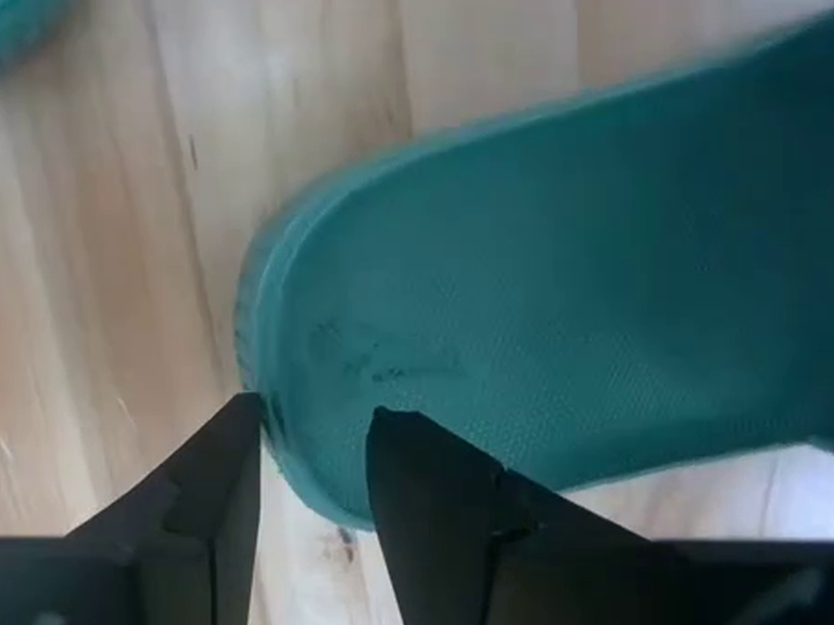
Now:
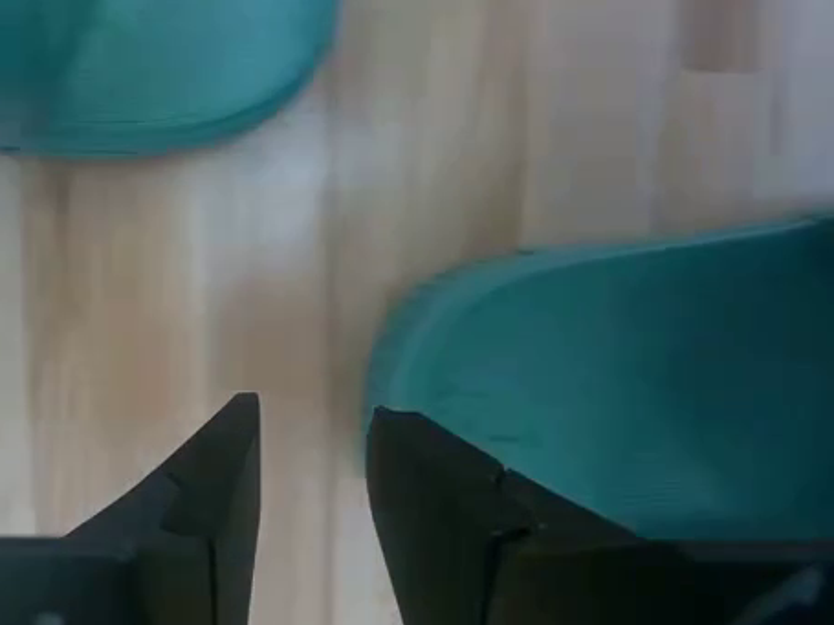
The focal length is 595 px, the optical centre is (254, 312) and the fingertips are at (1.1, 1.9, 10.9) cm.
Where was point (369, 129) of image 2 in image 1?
[197, 13]
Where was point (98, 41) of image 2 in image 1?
out of view
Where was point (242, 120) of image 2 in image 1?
out of view
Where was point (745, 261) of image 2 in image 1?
[690, 107]
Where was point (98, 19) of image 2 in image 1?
out of view
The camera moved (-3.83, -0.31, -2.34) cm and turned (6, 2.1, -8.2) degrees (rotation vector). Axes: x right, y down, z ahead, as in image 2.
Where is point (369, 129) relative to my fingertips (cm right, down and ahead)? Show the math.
Same point in image 1: (197, 13)
Lens distortion: small
With the camera's turn undone = (197, 13) rotated by (-6, -2.1, 8.2) degrees = (215, 80)
Parallax in x = 215 - 369 = -154 px
Pixels from centre = 215 - 254 = -39 px
Depth = (focal length * move right - pixels from centre * move ahead) / parallax = (595 * (-3.83) - (-39) * (-2.34)) / (-154) = (-2278.85 - 91.26) / (-154) = -2370.11 / (-154) = 15.4 cm
Right of the camera = (x - centre x) * depth / focal length = (369 - 254) * 15.4 / 595 = 3.0 cm
Down from the camera = (y - centre y) * depth / focal length = (129 - 312) * 15.4 / 595 = -4.7 cm
From the fingertips = (right, down, depth) - fingertips = (3.0, -4.7, 15.4) - (1.1, 1.9, 10.9) = (1.9, -6.6, 4.5) cm
Is that point where the fingertips would close? no
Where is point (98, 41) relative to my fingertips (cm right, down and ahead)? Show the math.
Same point in image 1: out of view, so can't triangulate
Depth by eye ~ 10.5 cm
Right of the camera = (x - centre x) * depth / focal length = (98 - 254) * 10.5 / 595 = -2.8 cm
Down from the camera = (y - centre y) * depth / focal length = (41 - 312) * 10.5 / 595 = -4.8 cm
From the fingertips = (right, down, depth) - fingertips = (-2.8, -4.8, 10.5) - (1.1, 1.9, 10.9) = (-3.9, -6.7, -0.4) cm
Is that point where the fingertips would close? no
